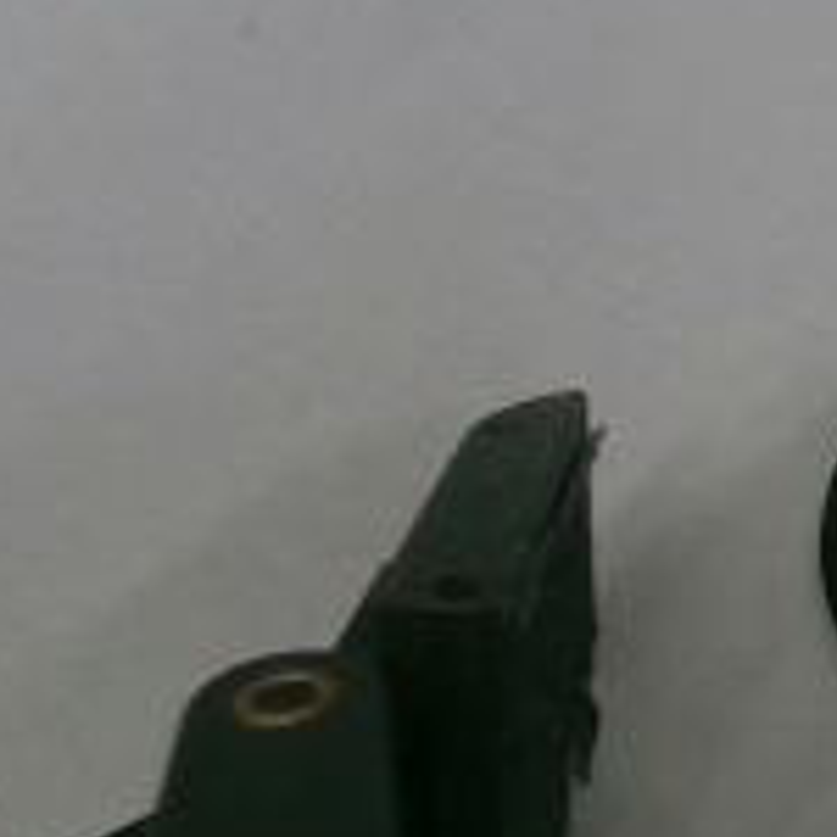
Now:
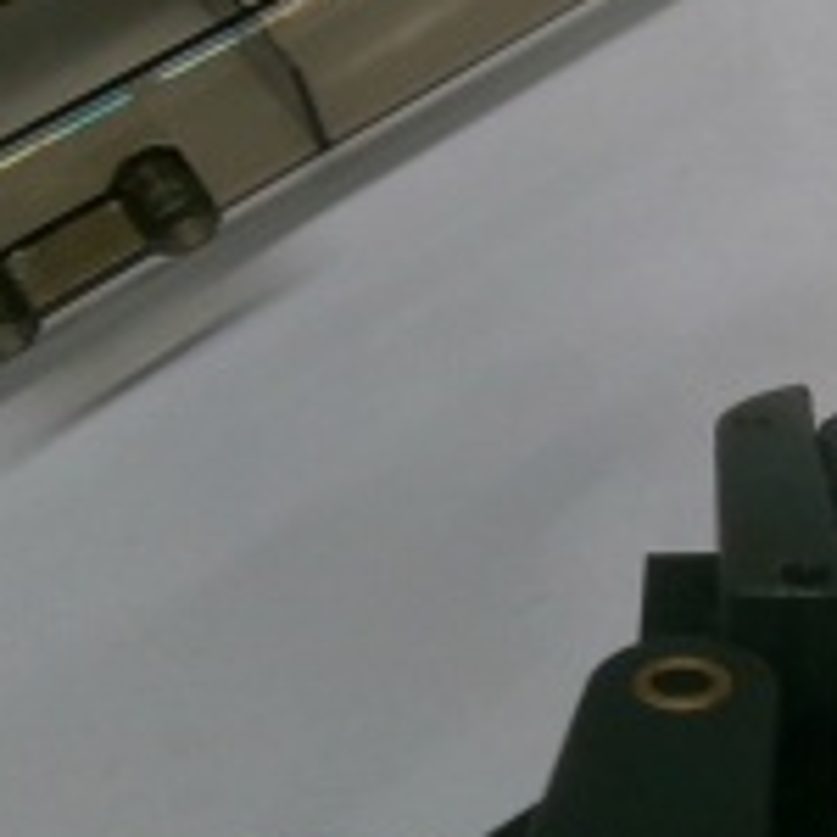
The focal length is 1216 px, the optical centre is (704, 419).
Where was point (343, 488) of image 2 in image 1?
out of view
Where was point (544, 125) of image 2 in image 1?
out of view
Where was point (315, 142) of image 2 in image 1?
out of view
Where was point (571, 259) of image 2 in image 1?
out of view
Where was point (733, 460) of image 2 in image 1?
on the gripper
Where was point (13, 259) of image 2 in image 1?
out of view
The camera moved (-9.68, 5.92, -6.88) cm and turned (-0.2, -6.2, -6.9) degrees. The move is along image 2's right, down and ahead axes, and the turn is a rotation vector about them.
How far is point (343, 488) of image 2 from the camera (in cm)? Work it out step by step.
Same point in image 1: out of view, so can't triangulate
Depth ≈ 15.9 cm
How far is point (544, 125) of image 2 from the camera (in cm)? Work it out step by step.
Same point in image 1: out of view, so can't triangulate
Depth ≈ 18.4 cm
